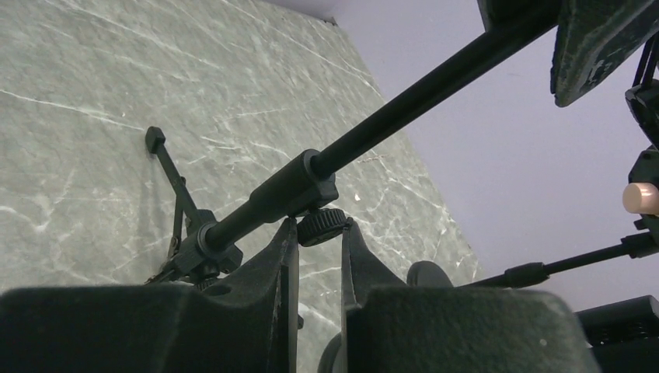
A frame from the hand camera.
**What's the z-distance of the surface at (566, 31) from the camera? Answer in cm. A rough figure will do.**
Around 7cm.

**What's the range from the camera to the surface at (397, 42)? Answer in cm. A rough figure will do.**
Around 65cm.

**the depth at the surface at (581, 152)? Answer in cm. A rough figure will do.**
Around 54cm.

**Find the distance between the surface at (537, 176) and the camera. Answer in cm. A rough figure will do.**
Around 57cm.

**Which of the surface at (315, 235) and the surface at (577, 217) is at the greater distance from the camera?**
The surface at (577, 217).

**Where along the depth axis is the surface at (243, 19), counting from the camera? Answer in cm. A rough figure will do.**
Around 44cm.

